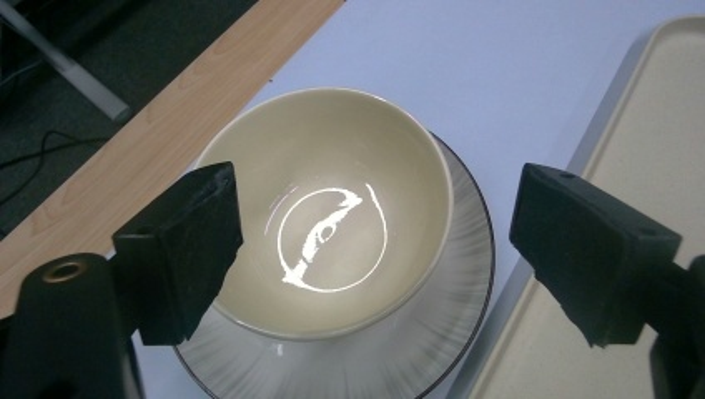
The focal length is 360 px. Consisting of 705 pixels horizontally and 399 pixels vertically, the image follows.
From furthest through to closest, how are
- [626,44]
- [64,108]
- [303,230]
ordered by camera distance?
[64,108] → [626,44] → [303,230]

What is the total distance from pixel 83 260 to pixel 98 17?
1918 mm

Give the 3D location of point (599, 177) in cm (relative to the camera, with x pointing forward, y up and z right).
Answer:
(22.3, 1.4, 15.4)

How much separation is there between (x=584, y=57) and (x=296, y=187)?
234 millimetres

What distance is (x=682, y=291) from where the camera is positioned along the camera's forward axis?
61 millimetres

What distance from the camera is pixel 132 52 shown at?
4.538 ft

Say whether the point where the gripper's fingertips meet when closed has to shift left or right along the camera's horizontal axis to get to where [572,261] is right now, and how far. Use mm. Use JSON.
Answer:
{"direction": "right", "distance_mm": 39}

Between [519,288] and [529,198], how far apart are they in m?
0.126

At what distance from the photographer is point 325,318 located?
0.183 meters

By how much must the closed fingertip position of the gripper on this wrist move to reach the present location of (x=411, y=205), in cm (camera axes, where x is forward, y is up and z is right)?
(8.4, -0.1, 2.2)

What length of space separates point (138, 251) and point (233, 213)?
0.031 meters

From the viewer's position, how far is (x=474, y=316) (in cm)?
17.4

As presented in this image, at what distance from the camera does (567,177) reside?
0.090m

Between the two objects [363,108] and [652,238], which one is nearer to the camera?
[652,238]

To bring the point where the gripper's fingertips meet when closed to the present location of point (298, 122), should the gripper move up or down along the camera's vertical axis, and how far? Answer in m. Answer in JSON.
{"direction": "up", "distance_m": 0.044}

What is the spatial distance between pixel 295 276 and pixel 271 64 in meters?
0.206

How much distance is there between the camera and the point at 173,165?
0.295 m

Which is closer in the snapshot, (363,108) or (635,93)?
(363,108)

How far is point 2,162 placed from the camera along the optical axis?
1242 mm

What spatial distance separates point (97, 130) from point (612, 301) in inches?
60.43

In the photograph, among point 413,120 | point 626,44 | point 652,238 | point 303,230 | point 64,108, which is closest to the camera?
point 652,238

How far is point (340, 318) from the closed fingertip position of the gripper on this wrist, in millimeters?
90

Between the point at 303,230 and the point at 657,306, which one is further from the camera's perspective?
the point at 303,230

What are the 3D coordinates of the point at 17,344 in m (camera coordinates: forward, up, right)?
(0.050, -0.020, -0.046)

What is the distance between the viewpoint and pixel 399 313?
0.200 meters

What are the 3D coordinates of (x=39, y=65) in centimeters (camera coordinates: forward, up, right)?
(143.3, 53.7, -125.4)

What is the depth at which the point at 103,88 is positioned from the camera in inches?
49.90
